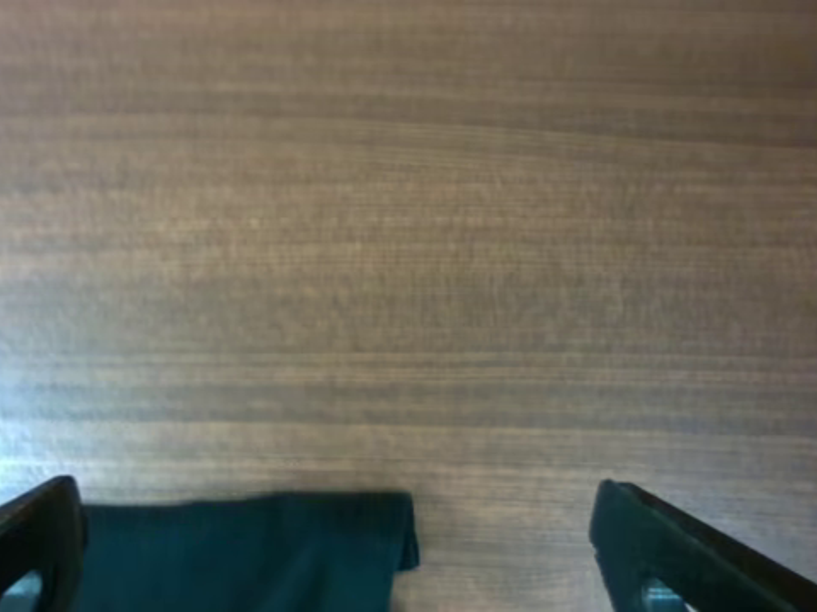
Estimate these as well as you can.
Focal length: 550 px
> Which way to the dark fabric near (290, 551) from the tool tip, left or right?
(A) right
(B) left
B
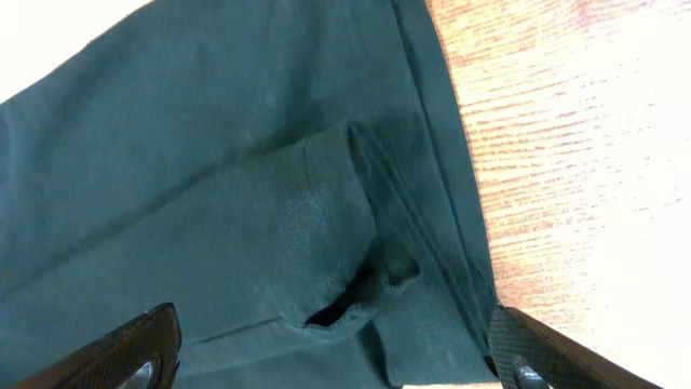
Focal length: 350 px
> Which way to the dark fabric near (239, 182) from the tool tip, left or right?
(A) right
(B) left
B
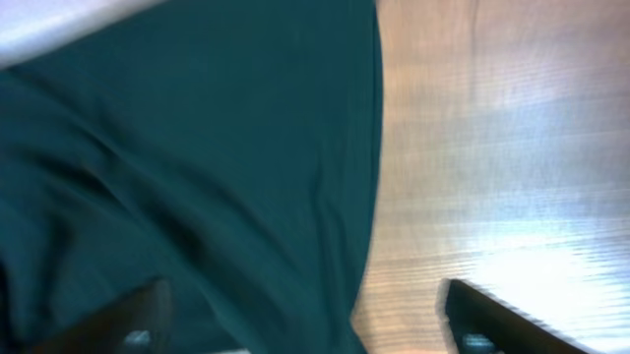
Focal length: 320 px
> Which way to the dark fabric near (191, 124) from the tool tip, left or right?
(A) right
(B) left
B
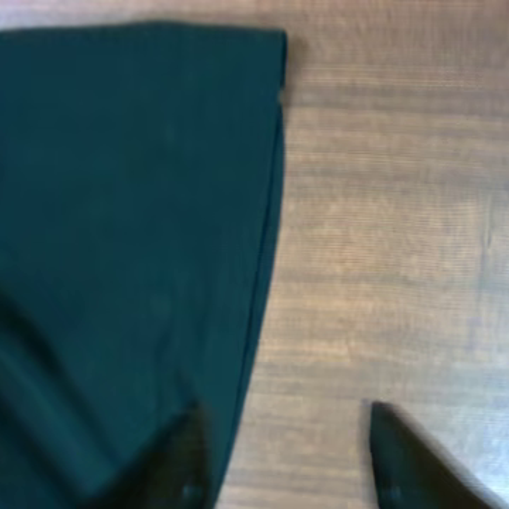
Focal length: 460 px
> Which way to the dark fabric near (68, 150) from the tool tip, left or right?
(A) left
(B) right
A
